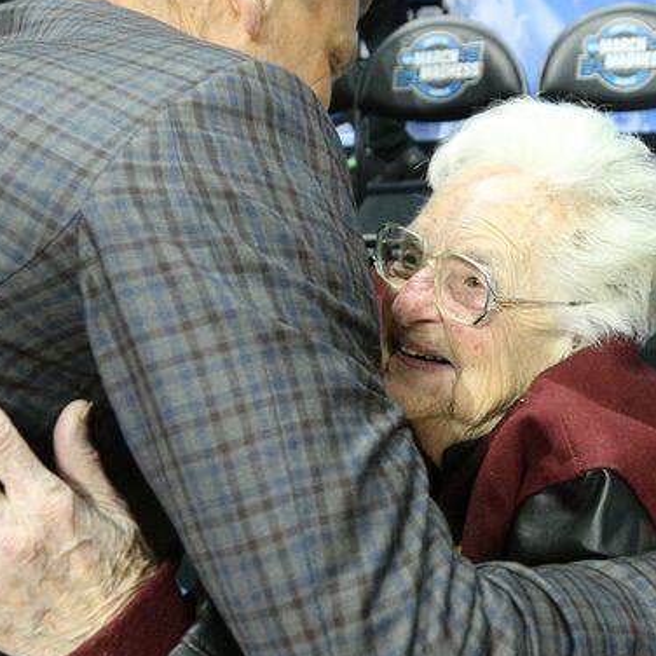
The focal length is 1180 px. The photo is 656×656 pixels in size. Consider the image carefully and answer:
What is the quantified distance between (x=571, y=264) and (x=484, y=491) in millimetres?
366

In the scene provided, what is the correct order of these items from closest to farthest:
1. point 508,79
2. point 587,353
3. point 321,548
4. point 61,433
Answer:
1. point 321,548
2. point 61,433
3. point 587,353
4. point 508,79

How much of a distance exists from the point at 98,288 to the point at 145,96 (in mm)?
151

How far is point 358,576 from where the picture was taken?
0.81 meters

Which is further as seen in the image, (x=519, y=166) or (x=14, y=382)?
(x=519, y=166)

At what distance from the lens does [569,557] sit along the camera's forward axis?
1156 millimetres

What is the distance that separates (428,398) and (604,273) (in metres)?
0.28

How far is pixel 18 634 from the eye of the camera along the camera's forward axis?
0.96m

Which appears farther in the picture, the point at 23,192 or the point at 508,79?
the point at 508,79

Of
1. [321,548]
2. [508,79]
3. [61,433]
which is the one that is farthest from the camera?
[508,79]

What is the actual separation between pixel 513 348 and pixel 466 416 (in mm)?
107

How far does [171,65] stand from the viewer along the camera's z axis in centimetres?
92

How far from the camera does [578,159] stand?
5.03 feet

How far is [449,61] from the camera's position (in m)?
4.52

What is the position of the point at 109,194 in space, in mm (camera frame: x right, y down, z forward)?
(-154, -94, 843)

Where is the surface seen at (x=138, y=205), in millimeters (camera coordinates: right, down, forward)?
(-132, -85, 834)

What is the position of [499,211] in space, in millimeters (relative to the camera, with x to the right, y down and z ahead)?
(224, -151, 1551)

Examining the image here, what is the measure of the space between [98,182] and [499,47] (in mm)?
3796

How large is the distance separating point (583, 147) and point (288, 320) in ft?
2.71

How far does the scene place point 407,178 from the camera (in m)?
5.19

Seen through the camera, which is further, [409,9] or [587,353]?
[409,9]

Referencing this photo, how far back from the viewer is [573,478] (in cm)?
120

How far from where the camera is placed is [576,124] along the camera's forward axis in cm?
158
